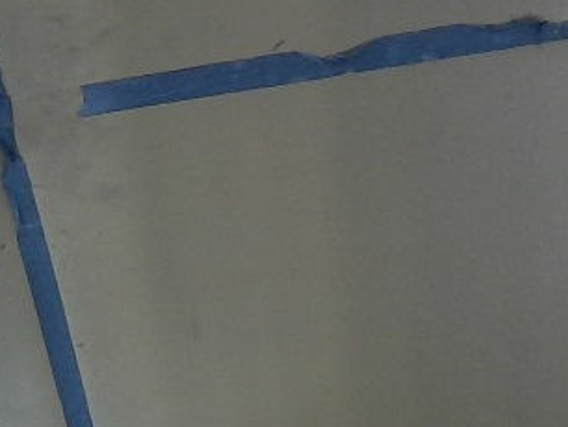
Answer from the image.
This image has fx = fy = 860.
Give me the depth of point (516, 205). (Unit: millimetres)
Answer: Approx. 302 millimetres
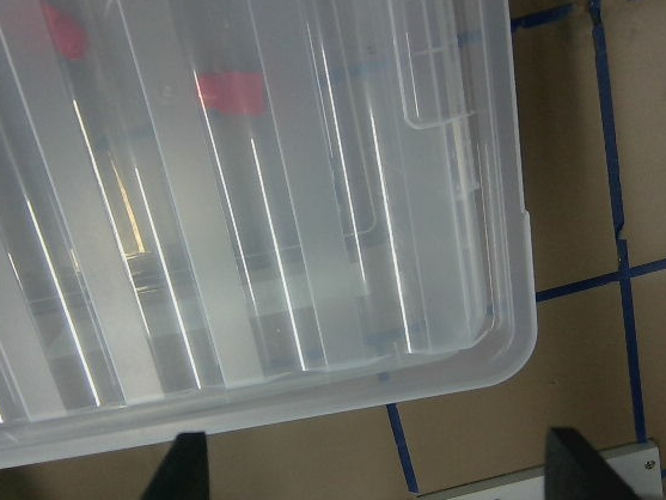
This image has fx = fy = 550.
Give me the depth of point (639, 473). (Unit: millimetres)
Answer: Approx. 575 millimetres
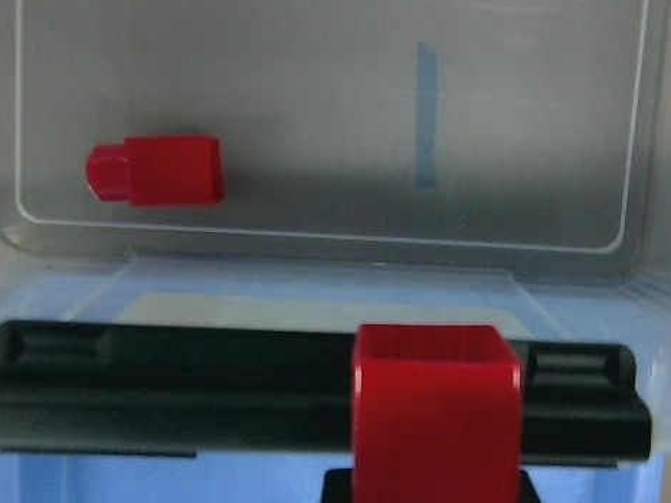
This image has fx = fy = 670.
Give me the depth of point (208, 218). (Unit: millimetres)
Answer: Approx. 337 millimetres
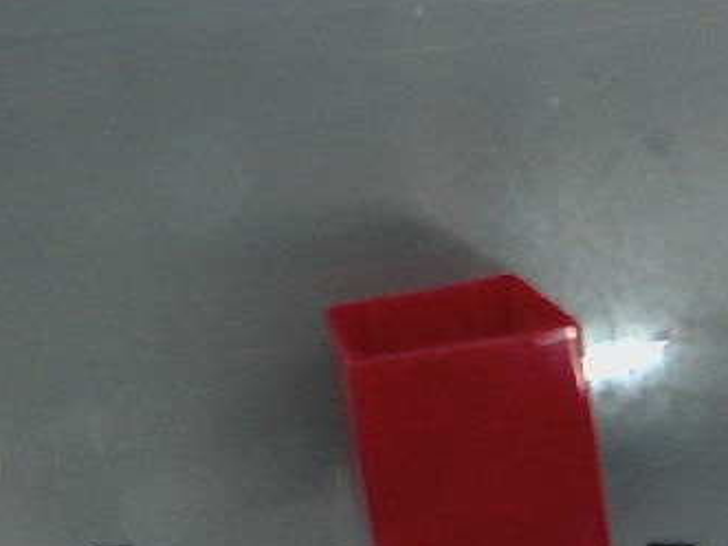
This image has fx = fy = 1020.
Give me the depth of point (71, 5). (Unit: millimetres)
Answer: Approx. 149 millimetres
